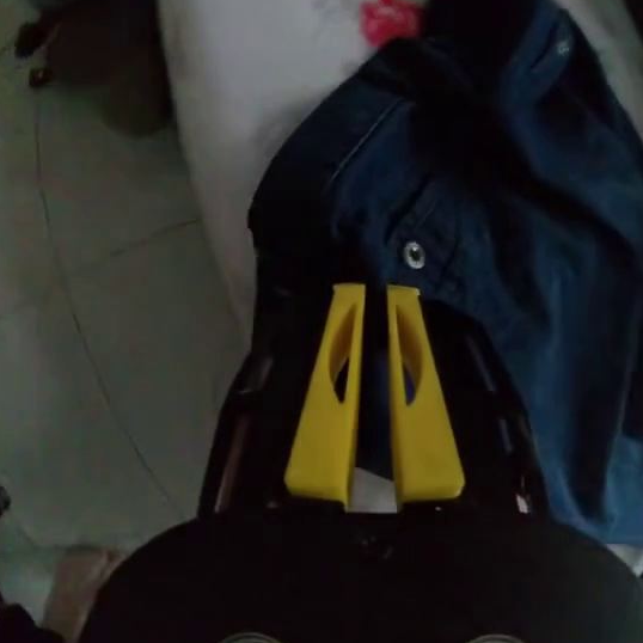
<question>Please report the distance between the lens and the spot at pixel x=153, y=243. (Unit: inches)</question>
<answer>around 36.8 in</answer>
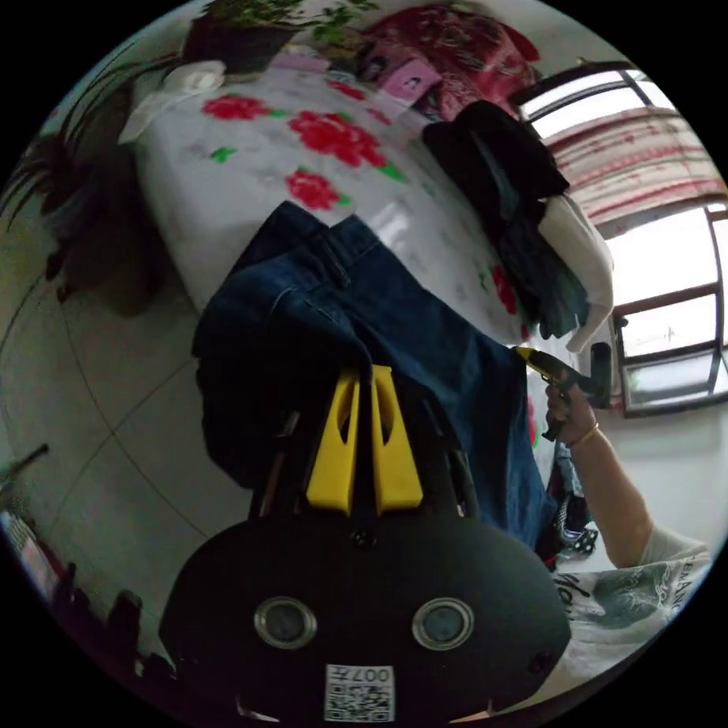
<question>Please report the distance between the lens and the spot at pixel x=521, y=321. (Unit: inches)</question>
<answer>around 22.2 in</answer>
